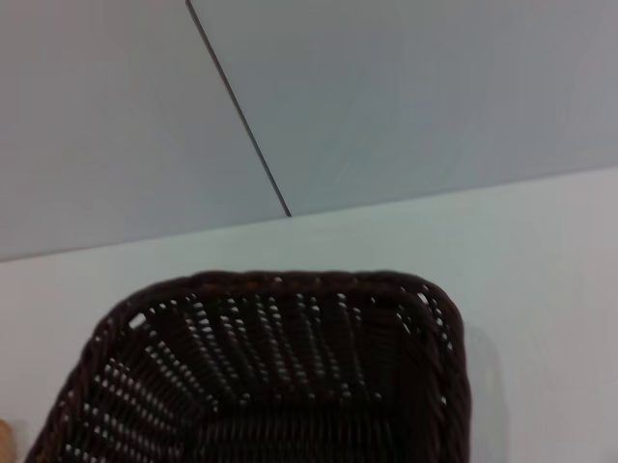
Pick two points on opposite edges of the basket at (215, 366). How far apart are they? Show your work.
Actual span ≈ 20.9 cm
Opposite edges: (76, 367), (464, 367)
Span in pixels = 464 - 76 = 388 px
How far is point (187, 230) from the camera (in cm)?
57.3
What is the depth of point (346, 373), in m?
0.373
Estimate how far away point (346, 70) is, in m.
0.406
